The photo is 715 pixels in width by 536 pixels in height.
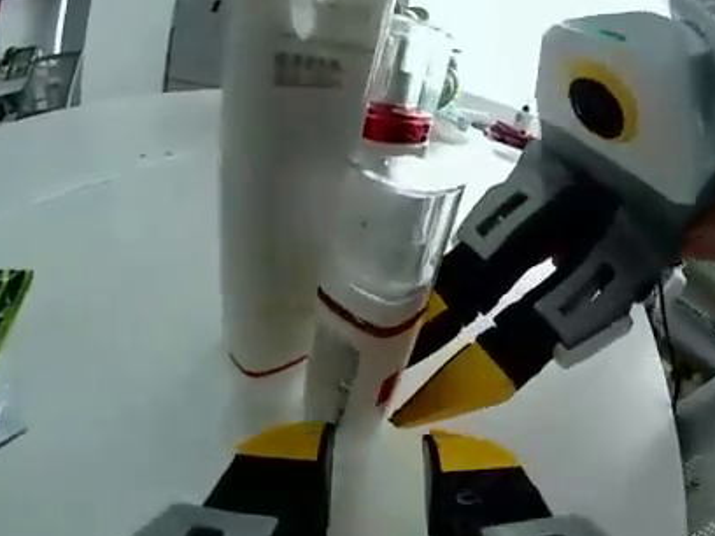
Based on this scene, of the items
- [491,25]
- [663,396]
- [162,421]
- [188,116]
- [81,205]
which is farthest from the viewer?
[491,25]

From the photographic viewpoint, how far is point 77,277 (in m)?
0.198

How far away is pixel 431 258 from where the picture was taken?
95mm

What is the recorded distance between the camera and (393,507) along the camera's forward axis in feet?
0.417

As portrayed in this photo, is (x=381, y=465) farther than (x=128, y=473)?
Yes

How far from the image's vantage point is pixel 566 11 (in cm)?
157.6

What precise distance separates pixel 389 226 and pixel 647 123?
0.084 m

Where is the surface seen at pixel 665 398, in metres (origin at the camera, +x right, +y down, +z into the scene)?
(0.237, 0.103, 0.199)

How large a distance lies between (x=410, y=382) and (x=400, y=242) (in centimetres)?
12.4

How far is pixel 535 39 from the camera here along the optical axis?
176.1 cm

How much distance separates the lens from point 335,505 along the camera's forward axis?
4.90 inches

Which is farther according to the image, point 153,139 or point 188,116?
point 188,116

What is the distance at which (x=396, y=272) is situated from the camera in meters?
0.092

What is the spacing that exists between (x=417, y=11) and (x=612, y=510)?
108.5 cm

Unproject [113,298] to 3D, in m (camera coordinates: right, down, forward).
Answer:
(-0.152, 0.019, 0.192)

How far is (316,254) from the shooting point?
11.9cm

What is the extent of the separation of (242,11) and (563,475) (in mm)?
226

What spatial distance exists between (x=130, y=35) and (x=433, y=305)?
2.930m

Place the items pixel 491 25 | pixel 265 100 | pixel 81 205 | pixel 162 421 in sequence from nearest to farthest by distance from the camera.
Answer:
pixel 265 100 < pixel 162 421 < pixel 81 205 < pixel 491 25

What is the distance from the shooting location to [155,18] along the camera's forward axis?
6.438 feet

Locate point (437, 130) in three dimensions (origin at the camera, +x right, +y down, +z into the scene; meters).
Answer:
(0.203, -0.357, 0.896)

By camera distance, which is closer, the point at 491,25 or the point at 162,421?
the point at 162,421

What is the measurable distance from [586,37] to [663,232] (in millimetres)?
75
